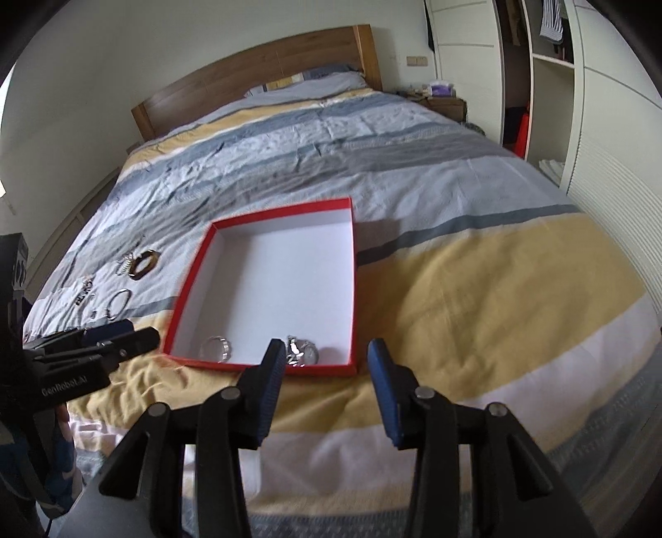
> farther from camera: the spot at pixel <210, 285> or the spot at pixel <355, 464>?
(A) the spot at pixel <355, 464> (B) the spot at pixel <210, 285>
(B) the spot at pixel <210, 285>
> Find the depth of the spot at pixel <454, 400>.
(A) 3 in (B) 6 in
(B) 6 in
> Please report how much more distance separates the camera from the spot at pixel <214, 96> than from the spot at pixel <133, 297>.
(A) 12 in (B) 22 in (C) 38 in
(C) 38 in
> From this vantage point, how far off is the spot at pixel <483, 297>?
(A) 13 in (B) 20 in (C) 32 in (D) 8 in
(D) 8 in
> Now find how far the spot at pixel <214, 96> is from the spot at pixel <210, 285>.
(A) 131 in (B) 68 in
(B) 68 in
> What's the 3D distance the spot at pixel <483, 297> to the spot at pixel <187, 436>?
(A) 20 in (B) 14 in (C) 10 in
(C) 10 in
